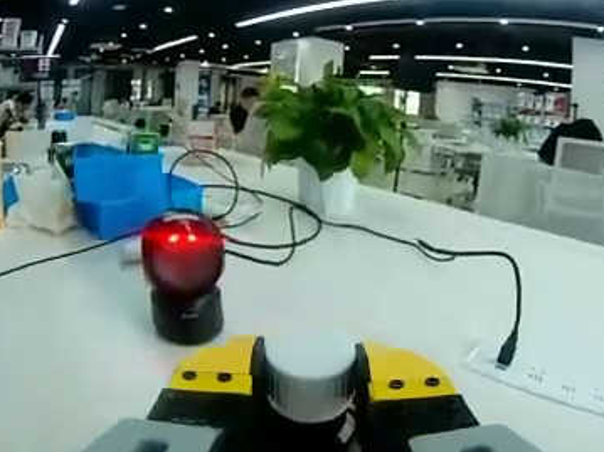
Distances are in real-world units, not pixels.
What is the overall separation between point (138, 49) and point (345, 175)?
5859 millimetres

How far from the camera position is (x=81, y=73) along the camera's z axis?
511.6 centimetres

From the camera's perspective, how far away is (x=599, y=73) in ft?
10.458

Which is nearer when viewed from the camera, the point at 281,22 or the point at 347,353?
the point at 347,353

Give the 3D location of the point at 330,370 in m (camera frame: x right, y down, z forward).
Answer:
(0.008, 0.042, 0.096)

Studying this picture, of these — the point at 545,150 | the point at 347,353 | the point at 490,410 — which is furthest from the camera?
the point at 545,150

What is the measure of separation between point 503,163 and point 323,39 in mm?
4790

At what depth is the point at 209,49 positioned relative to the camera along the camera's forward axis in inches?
198.26

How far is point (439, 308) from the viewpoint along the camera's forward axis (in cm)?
45.0

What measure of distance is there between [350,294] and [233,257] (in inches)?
8.06

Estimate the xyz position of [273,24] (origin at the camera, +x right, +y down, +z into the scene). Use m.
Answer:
(-0.485, -3.114, 4.892)

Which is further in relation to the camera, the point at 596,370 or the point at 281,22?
the point at 281,22

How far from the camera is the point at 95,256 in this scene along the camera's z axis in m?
0.514

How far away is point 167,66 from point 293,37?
2154 mm

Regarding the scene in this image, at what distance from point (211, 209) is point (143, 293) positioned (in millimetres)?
341

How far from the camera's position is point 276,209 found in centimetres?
84.7

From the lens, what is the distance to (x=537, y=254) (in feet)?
2.009

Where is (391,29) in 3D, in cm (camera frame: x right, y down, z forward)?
(136.5, -299.9, 474.4)

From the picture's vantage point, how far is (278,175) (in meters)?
1.200

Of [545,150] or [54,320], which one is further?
[545,150]

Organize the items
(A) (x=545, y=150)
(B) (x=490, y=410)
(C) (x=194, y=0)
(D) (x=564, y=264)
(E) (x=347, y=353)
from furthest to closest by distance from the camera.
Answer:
(C) (x=194, y=0) → (A) (x=545, y=150) → (D) (x=564, y=264) → (B) (x=490, y=410) → (E) (x=347, y=353)

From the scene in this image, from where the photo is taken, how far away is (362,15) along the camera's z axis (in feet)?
14.772

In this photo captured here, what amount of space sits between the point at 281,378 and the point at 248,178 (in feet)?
3.493
